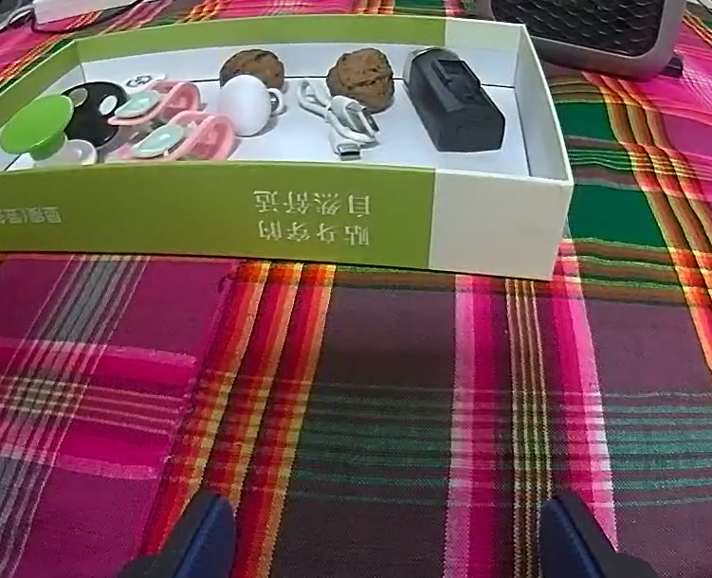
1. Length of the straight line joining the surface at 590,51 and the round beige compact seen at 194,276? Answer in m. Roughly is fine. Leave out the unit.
Not found
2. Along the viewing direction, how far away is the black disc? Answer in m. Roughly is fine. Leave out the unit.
0.23
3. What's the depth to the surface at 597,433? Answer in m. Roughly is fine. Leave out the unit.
0.13
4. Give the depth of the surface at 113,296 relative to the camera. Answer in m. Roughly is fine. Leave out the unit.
0.17
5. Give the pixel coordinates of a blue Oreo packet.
Not in the image
